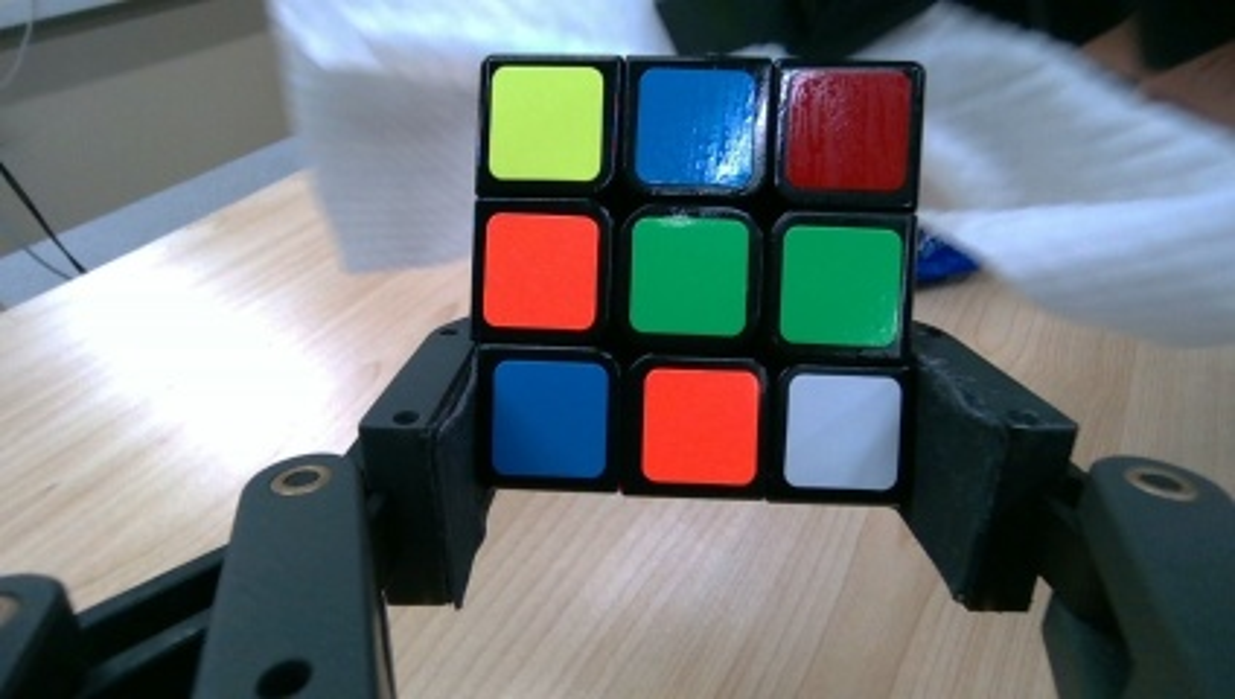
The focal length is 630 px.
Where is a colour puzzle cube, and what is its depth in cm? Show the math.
Position in the image: (697, 182)
Opposite edges: (686, 493), (702, 59)
Span in the image = sqrt((702 - 686)^2 + (493 - 59)^2) = 434 px
Actual span: about 5.8 cm
Depth = focal length * actual span / span in the image = 630 * 5.8 / 434 = 8.4 cm
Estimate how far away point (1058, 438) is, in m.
0.070
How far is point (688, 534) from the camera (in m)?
0.201
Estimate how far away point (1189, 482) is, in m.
0.066
